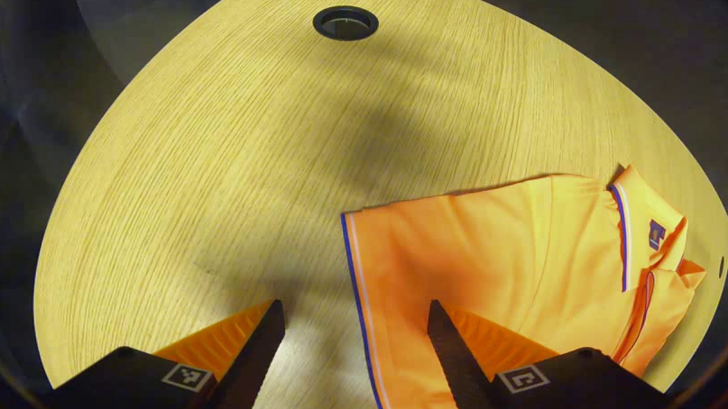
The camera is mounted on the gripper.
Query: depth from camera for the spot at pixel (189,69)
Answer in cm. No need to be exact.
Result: Maybe 19cm.
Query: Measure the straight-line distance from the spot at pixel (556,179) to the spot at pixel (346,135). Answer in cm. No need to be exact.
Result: Best guess: 17cm.
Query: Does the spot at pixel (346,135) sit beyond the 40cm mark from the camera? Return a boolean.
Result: False
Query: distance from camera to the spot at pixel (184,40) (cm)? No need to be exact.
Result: Roughly 19cm.
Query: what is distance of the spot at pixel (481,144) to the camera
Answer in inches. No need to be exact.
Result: It's 8in away.
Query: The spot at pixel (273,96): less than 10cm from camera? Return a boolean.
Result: False
